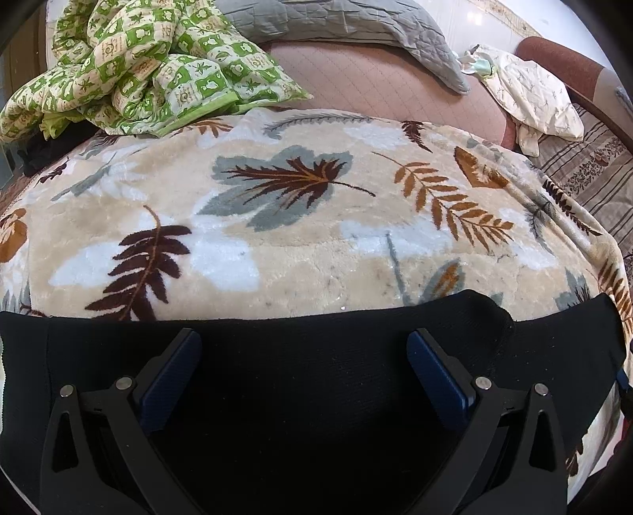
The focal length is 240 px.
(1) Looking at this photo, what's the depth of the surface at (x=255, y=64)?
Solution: about 30.0 cm
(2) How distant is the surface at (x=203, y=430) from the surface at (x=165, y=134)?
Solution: about 35.6 cm
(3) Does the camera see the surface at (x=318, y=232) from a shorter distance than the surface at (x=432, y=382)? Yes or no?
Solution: no
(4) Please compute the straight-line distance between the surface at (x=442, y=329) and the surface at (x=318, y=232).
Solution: about 10.2 cm
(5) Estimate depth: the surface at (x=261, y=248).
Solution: about 15.5 cm
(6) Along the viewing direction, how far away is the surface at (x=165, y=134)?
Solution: about 27.7 cm
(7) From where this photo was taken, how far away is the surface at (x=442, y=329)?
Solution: about 10.9 cm
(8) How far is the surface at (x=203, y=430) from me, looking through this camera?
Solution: about 7.9 cm
